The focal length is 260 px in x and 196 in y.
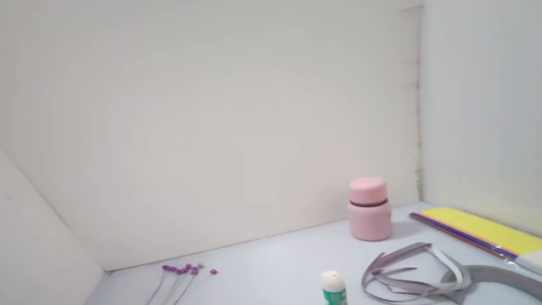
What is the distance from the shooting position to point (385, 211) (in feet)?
1.729

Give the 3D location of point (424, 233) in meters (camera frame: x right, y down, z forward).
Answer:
(0.312, 0.218, 0.535)

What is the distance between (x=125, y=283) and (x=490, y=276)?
653mm

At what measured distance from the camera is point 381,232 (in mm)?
530

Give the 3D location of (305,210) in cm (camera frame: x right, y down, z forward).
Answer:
(14.4, 31.7, 108.1)

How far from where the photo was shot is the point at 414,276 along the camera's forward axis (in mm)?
404

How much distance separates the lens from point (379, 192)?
0.521m

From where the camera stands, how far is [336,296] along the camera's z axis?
0.300 m

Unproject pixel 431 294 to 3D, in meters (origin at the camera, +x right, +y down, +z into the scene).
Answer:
(0.227, 0.260, 0.340)

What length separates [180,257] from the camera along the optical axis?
1.791 feet

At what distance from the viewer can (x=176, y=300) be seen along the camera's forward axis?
15.46 inches

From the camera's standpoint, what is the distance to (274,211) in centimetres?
107.9

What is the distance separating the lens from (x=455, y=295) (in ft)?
1.141
